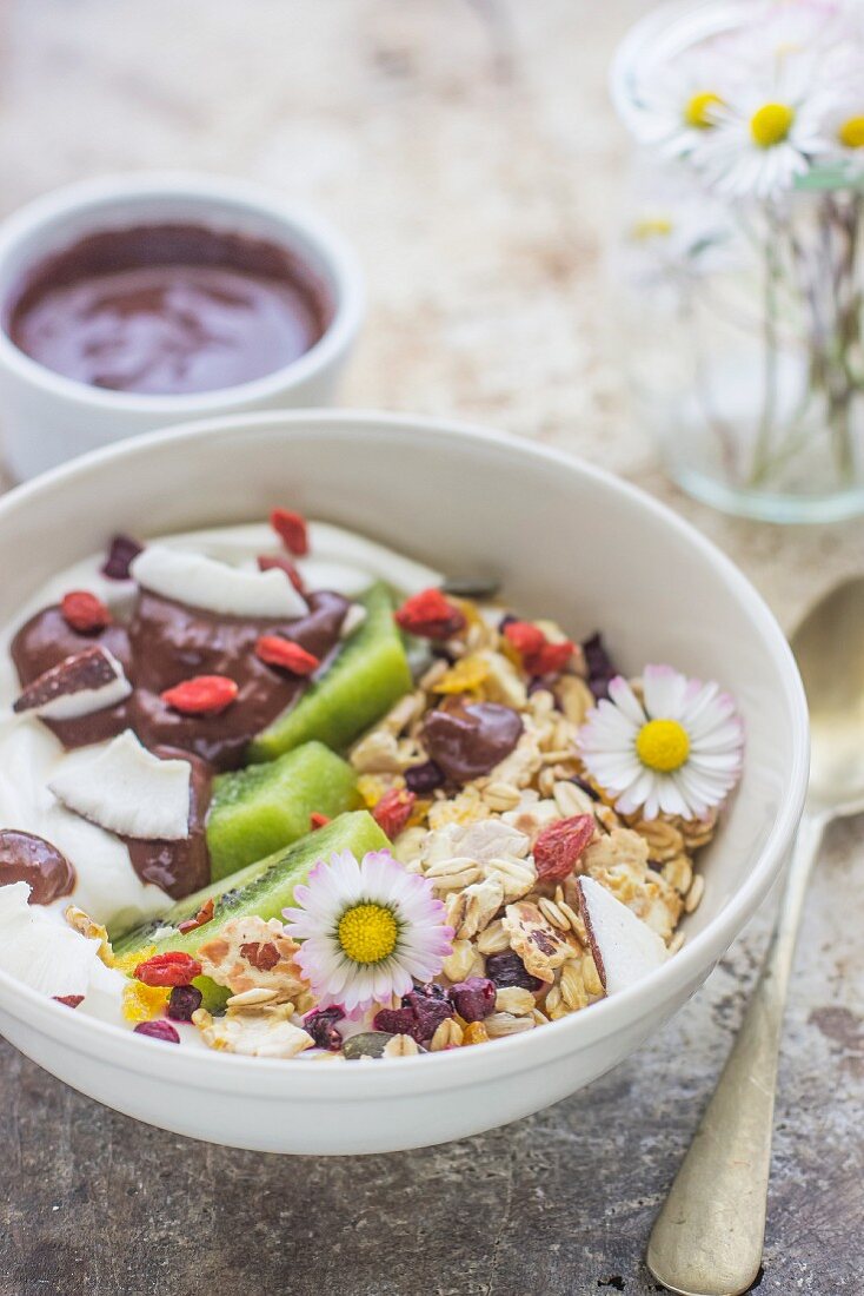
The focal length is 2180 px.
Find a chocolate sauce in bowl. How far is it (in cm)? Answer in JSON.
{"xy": [167, 310], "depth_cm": 41.9}
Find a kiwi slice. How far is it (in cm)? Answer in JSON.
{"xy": [254, 893], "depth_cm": 31.4}
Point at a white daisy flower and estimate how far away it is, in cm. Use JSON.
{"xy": [366, 930], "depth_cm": 30.2}
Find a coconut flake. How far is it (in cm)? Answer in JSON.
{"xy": [217, 584], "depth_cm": 34.9}
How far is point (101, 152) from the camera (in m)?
0.494
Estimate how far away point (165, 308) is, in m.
0.419
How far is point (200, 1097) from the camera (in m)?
0.280
